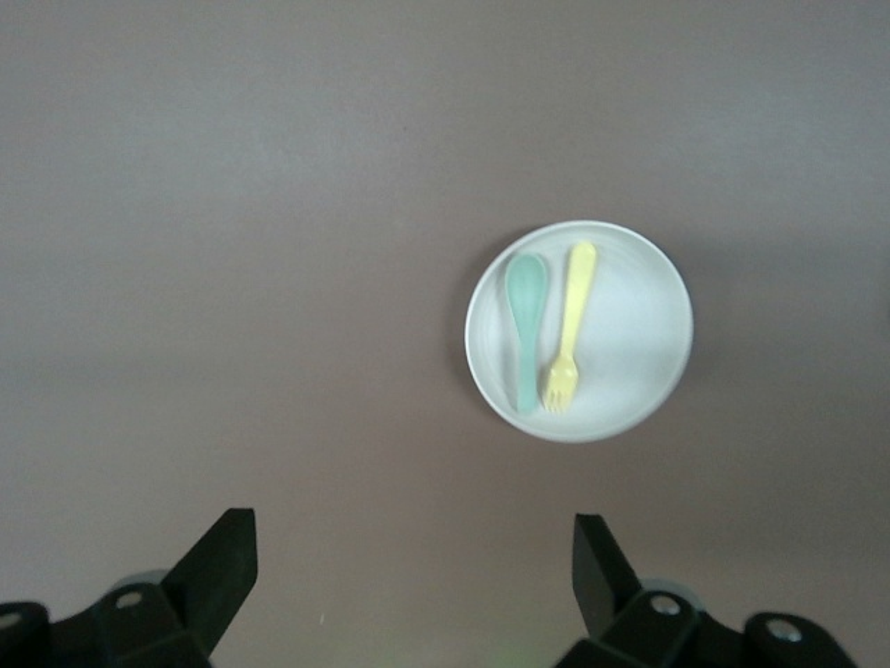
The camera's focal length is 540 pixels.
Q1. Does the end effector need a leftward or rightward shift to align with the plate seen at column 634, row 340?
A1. Right.

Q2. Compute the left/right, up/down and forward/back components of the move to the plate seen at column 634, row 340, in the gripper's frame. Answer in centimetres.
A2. Right 18.0 cm, up 3.3 cm and forward 33.4 cm.

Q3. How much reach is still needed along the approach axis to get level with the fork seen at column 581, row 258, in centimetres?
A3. 31.6 cm.

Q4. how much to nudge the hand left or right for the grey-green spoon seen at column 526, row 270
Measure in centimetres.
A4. Right 7.6 cm.

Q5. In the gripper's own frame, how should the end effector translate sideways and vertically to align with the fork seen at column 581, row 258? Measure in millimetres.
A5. Right 125 mm and up 106 mm.

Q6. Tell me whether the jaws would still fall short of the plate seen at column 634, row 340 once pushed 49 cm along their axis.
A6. Nope.

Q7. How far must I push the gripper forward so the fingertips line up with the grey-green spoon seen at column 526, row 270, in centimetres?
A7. 31.1 cm.

